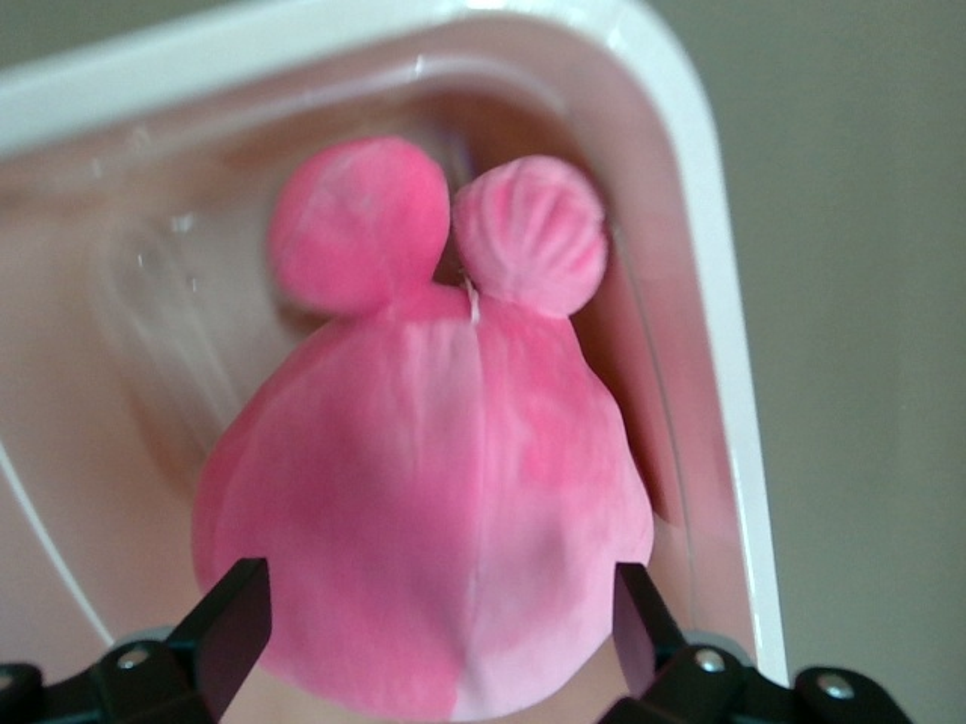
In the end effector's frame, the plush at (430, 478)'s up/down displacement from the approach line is 2.4 cm up.
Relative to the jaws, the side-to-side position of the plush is 0.6 cm left.
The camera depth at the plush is 17.5 cm.
